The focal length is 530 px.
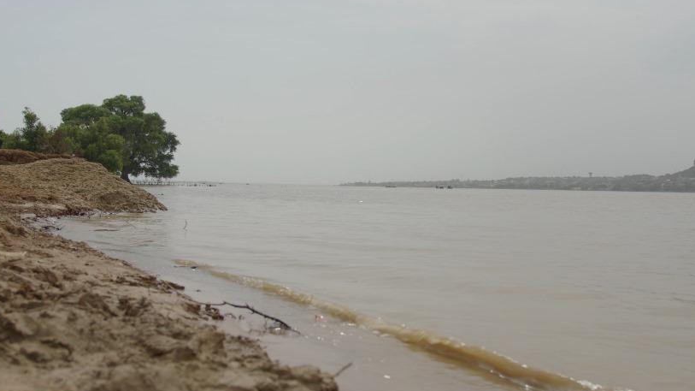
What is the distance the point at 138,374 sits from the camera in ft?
7.65

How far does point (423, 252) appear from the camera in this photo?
11.1m

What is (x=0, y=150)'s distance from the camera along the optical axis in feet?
73.2

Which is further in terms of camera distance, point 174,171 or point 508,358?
point 174,171

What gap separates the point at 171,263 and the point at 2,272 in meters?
4.64

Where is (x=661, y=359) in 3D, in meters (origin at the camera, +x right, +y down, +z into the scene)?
(2.64, 1.39, 4.74)

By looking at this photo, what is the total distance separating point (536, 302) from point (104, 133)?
145ft

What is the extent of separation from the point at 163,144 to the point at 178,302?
57.4 metres

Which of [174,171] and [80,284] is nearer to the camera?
[80,284]

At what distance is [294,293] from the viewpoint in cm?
661

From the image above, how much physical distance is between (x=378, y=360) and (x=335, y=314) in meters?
1.48

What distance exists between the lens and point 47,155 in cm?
2426

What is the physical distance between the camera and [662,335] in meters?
5.50

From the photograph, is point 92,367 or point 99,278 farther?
point 99,278

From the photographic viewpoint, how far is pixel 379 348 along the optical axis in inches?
182

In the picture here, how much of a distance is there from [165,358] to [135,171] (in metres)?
59.3

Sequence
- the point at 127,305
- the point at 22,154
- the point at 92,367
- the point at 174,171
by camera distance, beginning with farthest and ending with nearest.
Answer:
1. the point at 174,171
2. the point at 22,154
3. the point at 127,305
4. the point at 92,367

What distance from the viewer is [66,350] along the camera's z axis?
2.76 metres

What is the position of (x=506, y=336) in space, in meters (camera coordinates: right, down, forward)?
(1.50, 1.34, 5.19)

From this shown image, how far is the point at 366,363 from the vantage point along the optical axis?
416 cm

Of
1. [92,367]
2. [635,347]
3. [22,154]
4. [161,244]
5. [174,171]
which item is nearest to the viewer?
[92,367]

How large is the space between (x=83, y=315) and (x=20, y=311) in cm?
37

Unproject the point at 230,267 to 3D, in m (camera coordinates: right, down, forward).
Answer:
(-1.92, 1.18, 8.57)
